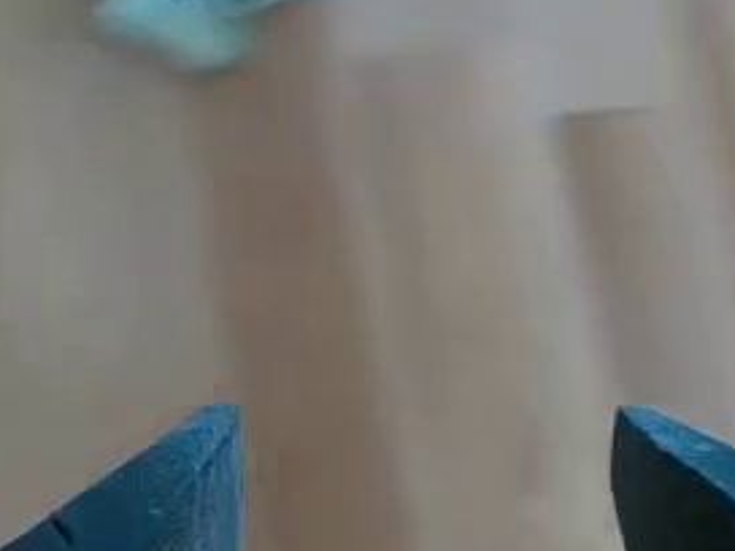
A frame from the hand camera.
> Work out whether the point at (295,257) or the point at (709,501) is the more distant one.
(A) the point at (295,257) (B) the point at (709,501)
(A) the point at (295,257)
> From the camera's point of view, is the point at (212,252) more than 8.6 cm away?
(A) No (B) Yes
(B) Yes
> Find the distance between the point at (514,112) and the camera.
(A) 98 cm (B) 11 cm (C) 47 cm (D) 23 cm
(D) 23 cm
> Is the point at (222,441) more remote from the camera than the point at (331,509)?
(A) Yes (B) No
(B) No
> How far do you reckon the point at (212,252) is from the point at (514,112)?
(A) 14 cm (B) 3 cm (C) 5 cm (D) 9 cm
(D) 9 cm
> Depth estimate for the point at (341,14), please.
(A) 22 cm (B) 13 cm
(A) 22 cm
> How far is the point at (341,14) from the point at (222,441)?
(A) 5 cm (B) 3 cm (C) 8 cm (D) 15 cm
(D) 15 cm
